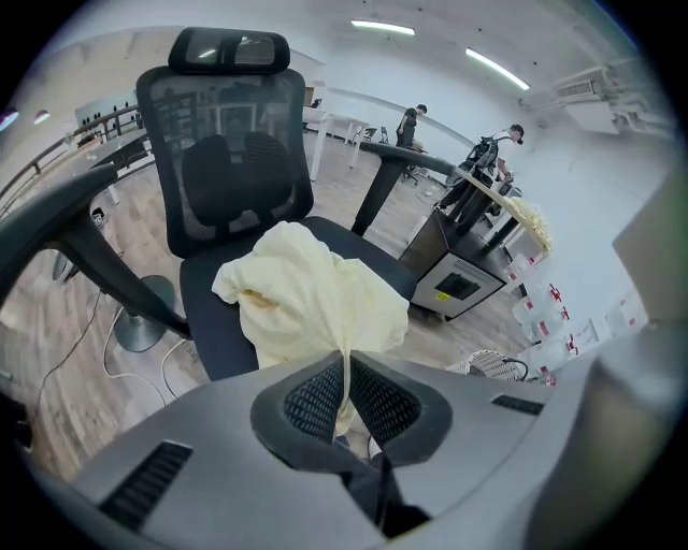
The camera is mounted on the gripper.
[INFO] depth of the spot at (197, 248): 392 mm
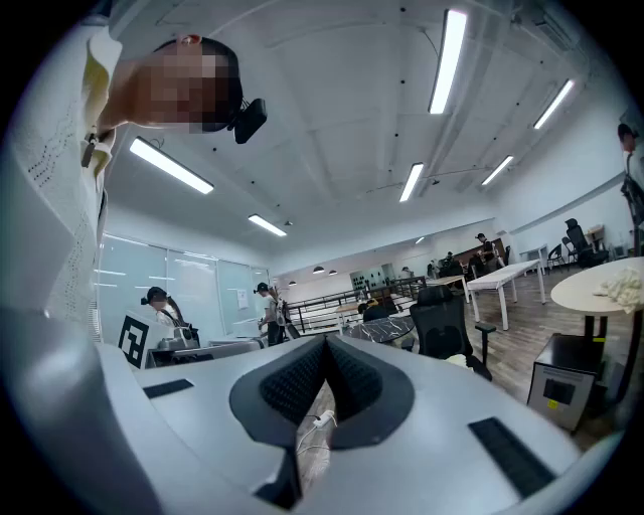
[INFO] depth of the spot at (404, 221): 4495 mm
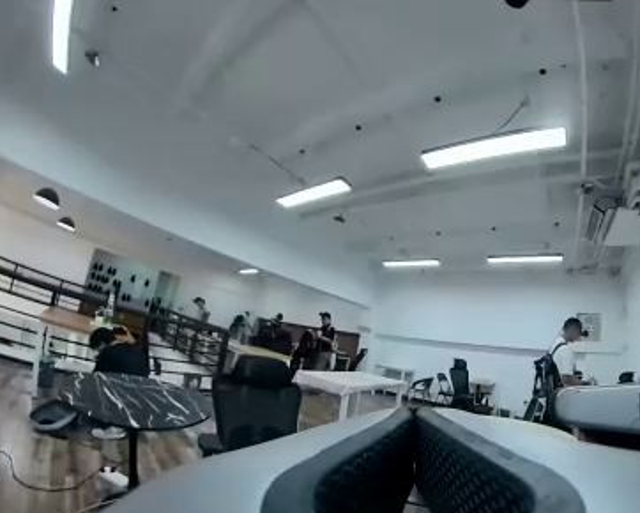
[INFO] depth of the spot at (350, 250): 6834 mm
